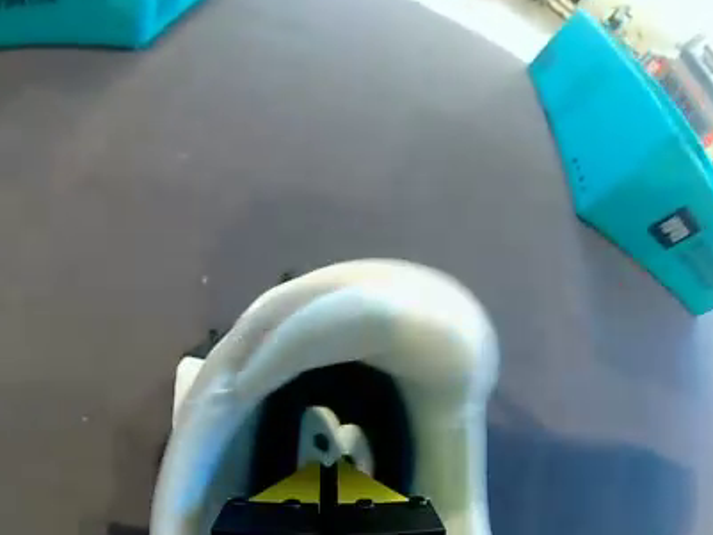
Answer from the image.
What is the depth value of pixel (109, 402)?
around 0.127 metres
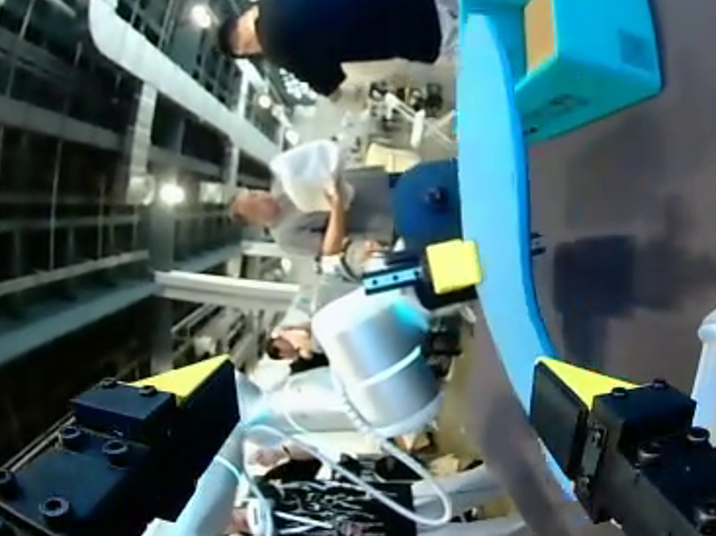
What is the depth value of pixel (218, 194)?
around 6.926 metres
